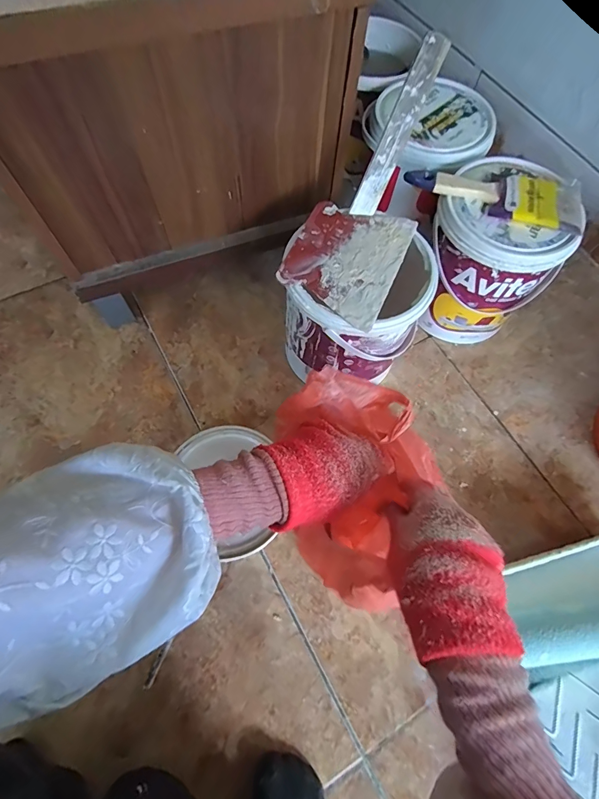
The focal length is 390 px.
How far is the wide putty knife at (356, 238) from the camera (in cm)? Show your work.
Edges: (448, 39), (317, 301)
Physical size across the view: about 30.8 cm
Size in pixels = sqrt((448 - 317)^2 + (301 - 39)^2) = 293 px
Distance from the camera = focal length * physical size / size in pixels = 390 * 30.8 / 293 = 41.0 cm
